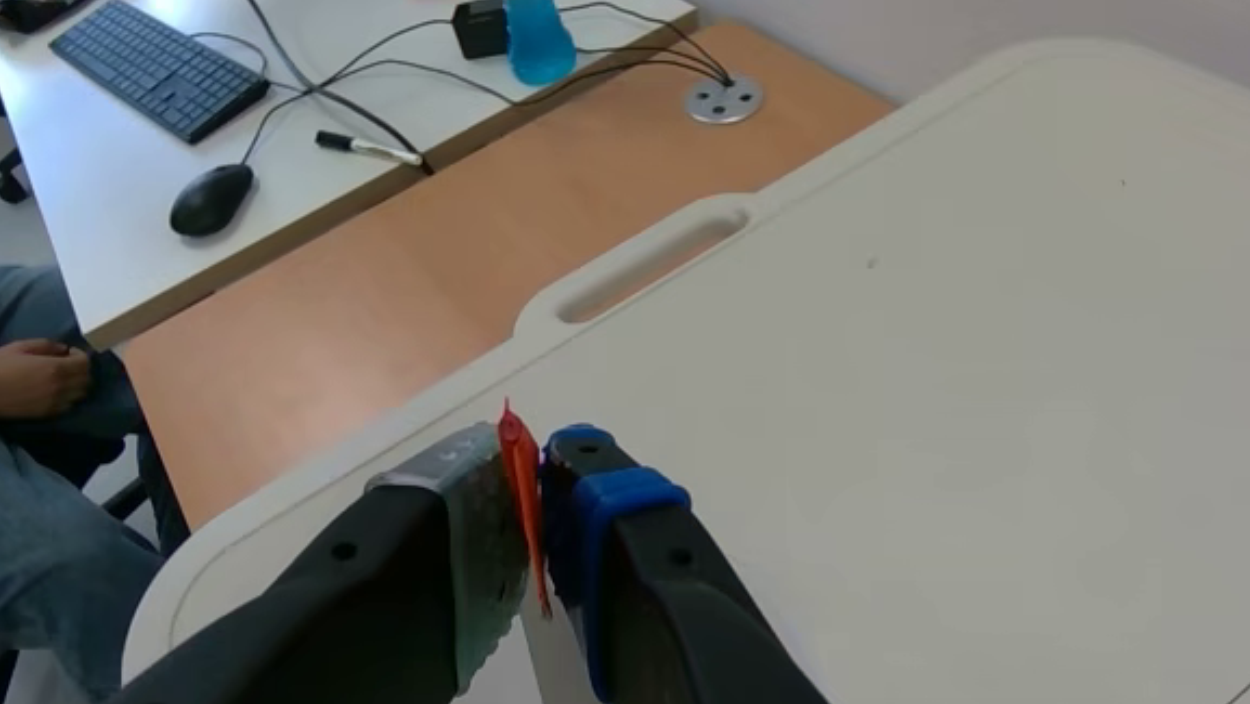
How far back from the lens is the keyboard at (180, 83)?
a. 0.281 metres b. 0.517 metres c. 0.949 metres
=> c
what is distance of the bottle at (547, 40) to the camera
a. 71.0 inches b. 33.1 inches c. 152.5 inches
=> b
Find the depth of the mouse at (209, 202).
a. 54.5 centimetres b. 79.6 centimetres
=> b
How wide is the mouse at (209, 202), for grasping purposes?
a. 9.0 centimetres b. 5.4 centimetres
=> b
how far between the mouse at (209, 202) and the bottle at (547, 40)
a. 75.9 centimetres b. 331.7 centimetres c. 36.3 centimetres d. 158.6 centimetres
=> c
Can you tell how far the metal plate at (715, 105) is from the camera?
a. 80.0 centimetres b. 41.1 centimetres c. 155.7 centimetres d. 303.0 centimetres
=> a
